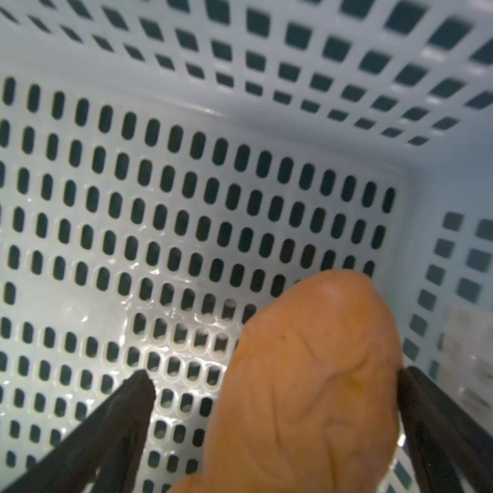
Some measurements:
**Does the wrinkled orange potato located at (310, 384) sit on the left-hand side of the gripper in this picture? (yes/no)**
No.

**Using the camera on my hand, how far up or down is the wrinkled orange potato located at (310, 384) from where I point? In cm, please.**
1.2 cm up.

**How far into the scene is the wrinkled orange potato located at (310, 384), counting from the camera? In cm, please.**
8.5 cm.

